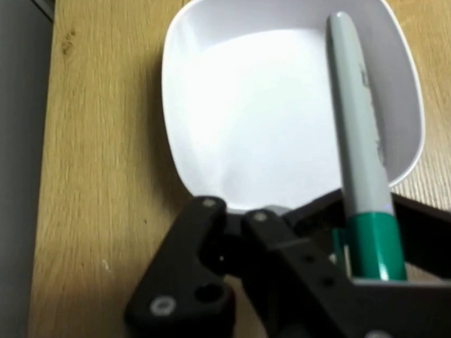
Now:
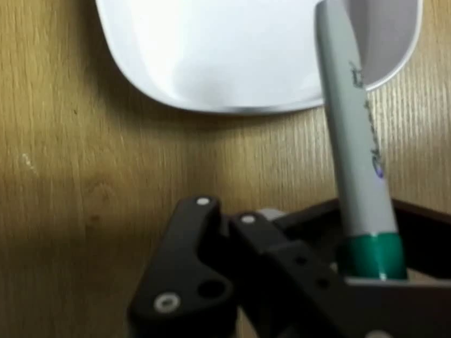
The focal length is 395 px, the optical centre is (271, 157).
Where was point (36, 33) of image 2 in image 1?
[116, 160]
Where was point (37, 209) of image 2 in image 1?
[113, 307]
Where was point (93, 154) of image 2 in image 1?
hidden
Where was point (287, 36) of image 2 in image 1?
[316, 145]
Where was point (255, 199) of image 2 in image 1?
hidden
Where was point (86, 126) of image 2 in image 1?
[154, 232]
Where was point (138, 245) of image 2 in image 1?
hidden
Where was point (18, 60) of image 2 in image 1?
[102, 182]
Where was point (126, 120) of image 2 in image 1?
hidden
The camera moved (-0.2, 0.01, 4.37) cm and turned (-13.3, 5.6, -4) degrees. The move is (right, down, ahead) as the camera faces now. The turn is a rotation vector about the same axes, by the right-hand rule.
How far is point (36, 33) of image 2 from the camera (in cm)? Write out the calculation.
Same point in image 1: (116, 160)
Lens distortion: small
Without the rotation = (116, 160) rotated by (13.3, -5.6, 4) degrees = (67, 51)
Disparity in x = 67 - 36 = 31 px
Pixels from centre = 67 - 271 = -204 px
Depth = (focal length × move right - pixels from centre × move ahead) / disparity = (395 × (-0.2) - (-204) × 4.37) / 31 = (-79 - (-891.48)) / 31 = 812.48 / 31 = 26.2 cm
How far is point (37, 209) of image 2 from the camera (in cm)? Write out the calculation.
Same point in image 1: (113, 307)
Lens distortion: small
Without the rotation = (113, 307) rotated by (13.3, -5.6, 4) degrees = (70, 201)
Disparity in x = 70 - 37 = 33 px
Pixels from centre = 70 - 271 = -201 px
Depth = (focal length × move right - pixels from centre × move ahead) / disparity = (395 × (-0.2) - (-201) × 4.37) / 33 = (-79 - (-878.37)) / 33 = 799.37 / 33 = 24.2 cm
